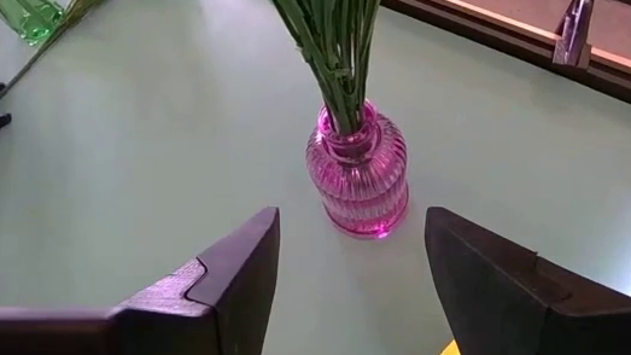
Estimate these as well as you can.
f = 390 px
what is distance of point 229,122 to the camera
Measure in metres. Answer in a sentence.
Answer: The camera is separated from point 229,122 by 0.361 m.
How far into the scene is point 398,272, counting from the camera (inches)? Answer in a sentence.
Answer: Point 398,272 sits 11.1 in from the camera.
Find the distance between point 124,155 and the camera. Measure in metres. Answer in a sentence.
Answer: Measured from the camera, point 124,155 is 0.372 m away.
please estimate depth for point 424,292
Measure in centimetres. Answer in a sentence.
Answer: The camera is separated from point 424,292 by 27.3 cm.
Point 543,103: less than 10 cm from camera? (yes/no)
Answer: No.
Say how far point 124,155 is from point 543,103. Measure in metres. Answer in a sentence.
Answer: From point 124,155 to point 543,103 it is 0.372 m.
